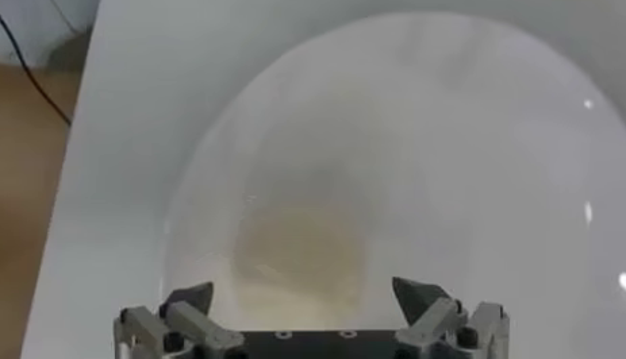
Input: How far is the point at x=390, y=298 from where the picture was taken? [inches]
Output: around 11.3 inches
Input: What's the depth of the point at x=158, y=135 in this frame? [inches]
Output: around 10.0 inches
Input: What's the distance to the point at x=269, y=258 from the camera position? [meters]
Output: around 0.267 meters
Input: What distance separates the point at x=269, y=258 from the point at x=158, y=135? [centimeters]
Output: around 9.8 centimeters
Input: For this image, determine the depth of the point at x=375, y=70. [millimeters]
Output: around 258 millimeters
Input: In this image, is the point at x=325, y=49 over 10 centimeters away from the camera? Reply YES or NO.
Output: YES
